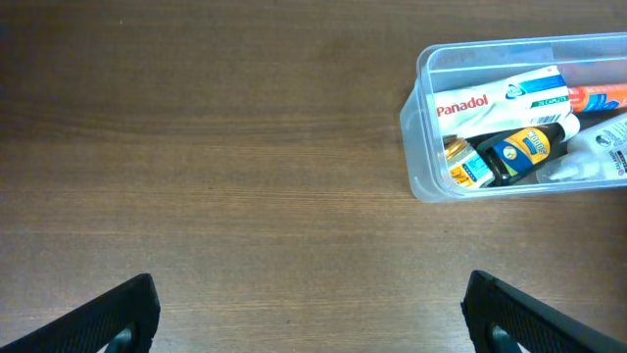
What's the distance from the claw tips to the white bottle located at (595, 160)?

Around 36.7 centimetres.

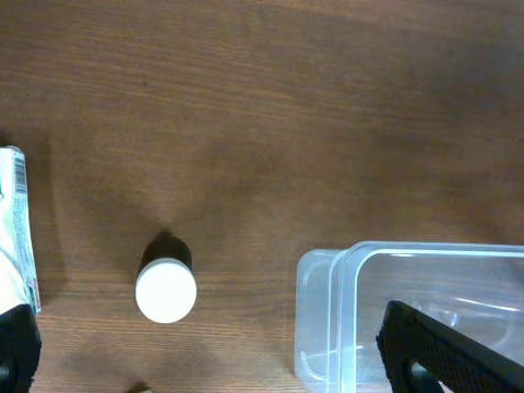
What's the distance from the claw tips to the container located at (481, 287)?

Around 34.4 centimetres.

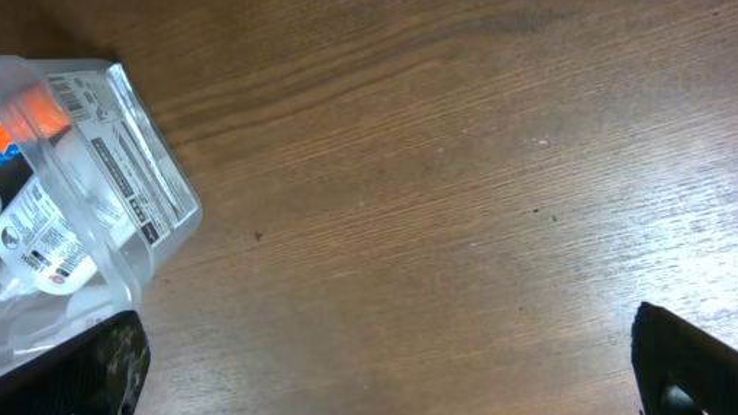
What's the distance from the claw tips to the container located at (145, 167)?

Around 19.4 centimetres.

